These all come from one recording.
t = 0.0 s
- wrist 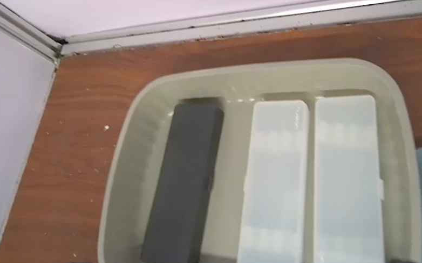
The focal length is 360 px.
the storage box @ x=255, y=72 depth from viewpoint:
17 inches
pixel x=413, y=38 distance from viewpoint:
17 inches
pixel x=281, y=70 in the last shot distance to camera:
17 inches
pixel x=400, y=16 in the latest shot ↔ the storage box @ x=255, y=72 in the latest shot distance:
8 inches
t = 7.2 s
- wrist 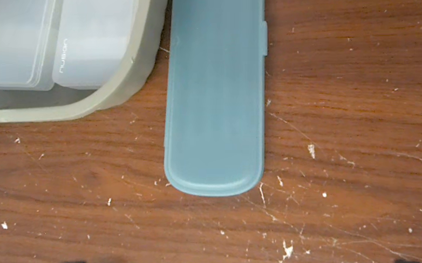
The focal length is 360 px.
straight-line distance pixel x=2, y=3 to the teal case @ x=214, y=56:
8 inches
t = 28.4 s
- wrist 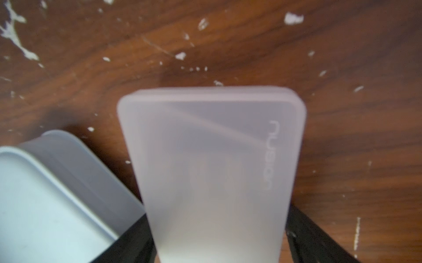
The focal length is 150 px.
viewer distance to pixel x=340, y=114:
3 inches
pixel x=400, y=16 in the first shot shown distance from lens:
18 inches
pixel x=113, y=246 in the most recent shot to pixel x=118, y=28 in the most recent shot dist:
4 inches
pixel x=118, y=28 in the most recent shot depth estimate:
3 inches
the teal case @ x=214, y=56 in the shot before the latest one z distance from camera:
11 inches
